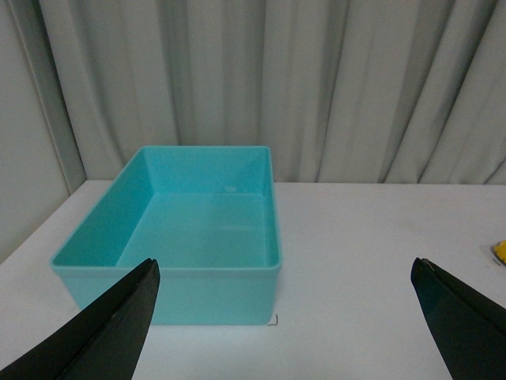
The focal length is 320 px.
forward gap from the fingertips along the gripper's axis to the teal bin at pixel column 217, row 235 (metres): 0.34
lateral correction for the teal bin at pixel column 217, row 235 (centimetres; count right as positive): -7
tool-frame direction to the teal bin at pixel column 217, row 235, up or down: down
